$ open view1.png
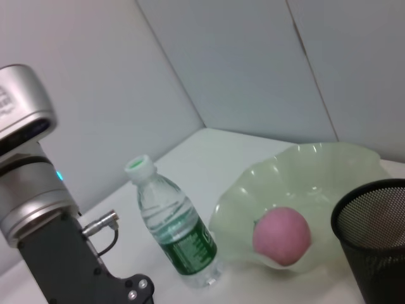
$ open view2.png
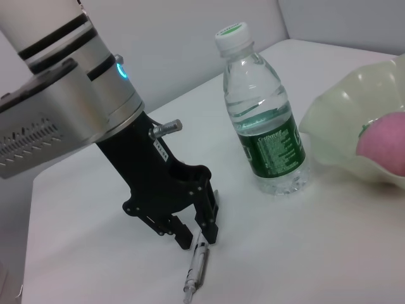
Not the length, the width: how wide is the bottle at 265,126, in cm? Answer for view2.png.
Roughly 5.8 cm.
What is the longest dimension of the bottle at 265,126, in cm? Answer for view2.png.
Roughly 17.9 cm.
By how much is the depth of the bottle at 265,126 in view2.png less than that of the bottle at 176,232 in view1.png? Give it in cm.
7.5 cm.
